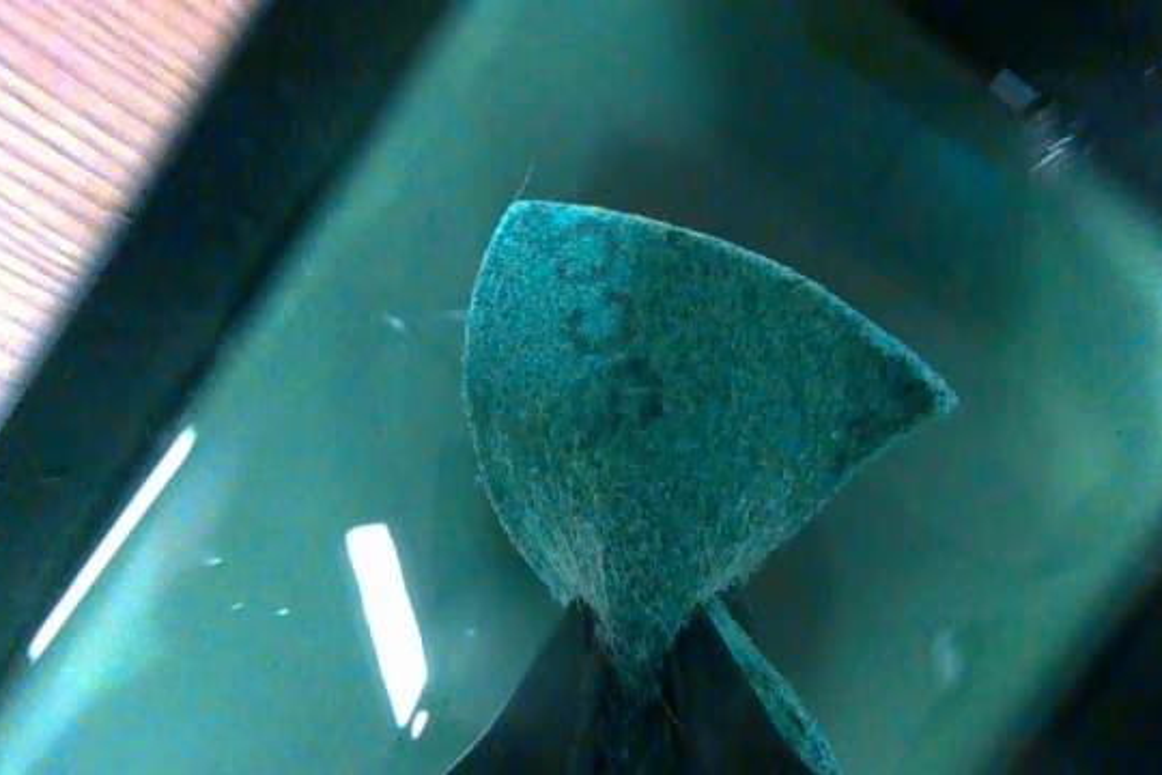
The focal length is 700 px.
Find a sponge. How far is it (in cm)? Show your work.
Position in the image: (687, 390)
Endpoints: (609, 654), (746, 250)
Apparent span = sqrt((746 - 609)^2 + (654 - 250)^2) = 427 px
Actual span ≈ 5.0 cm
Depth = focal length * actual span / apparent span = 700 * 5.0 / 427 = 8.2 cm
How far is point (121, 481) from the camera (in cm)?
11.9
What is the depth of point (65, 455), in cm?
10.6
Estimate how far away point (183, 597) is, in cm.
12.8
